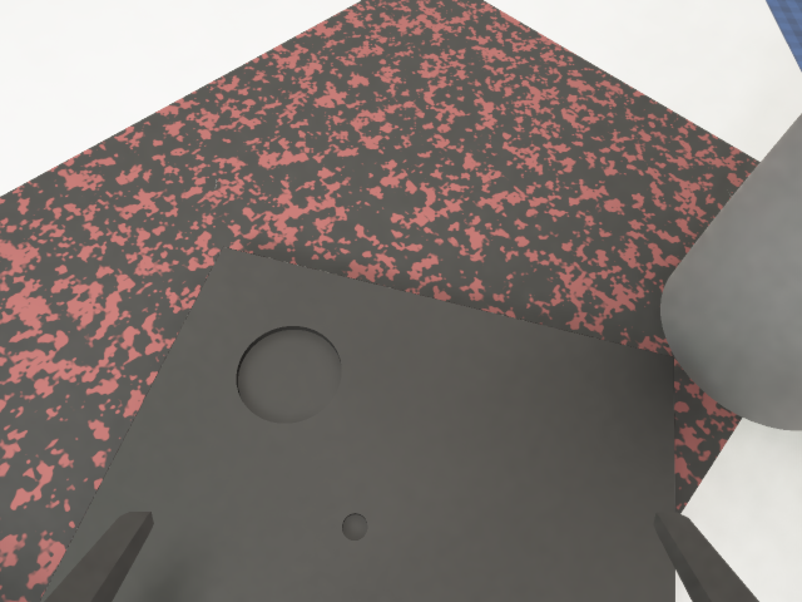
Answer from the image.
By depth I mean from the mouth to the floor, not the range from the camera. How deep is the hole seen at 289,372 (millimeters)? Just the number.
4
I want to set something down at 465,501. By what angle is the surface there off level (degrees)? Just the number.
0
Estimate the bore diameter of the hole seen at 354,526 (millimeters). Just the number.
9
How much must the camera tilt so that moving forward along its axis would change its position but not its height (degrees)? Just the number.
60
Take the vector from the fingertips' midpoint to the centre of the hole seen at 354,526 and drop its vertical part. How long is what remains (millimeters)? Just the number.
15
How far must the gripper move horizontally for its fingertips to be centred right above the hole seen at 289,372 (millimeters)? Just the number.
80
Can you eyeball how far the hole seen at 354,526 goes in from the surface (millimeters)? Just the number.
3
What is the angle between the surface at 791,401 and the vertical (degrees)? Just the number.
3
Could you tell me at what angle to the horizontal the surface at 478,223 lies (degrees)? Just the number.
0
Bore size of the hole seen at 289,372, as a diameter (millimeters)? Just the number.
44
